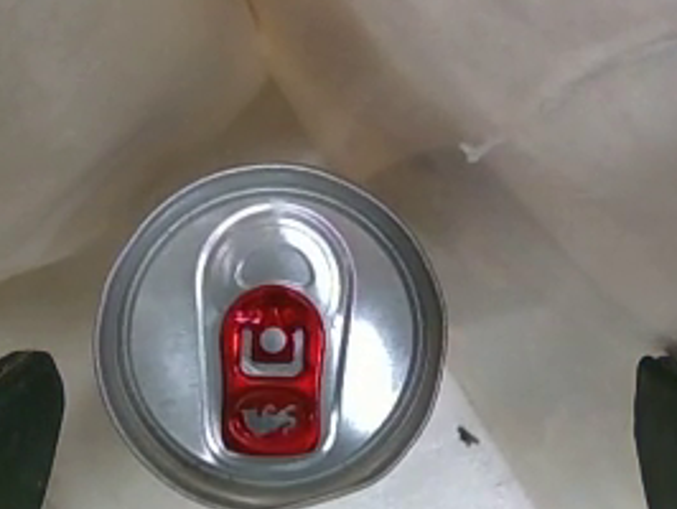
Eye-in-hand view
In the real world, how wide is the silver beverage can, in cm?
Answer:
5.1cm.
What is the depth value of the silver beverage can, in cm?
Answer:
14.6cm.
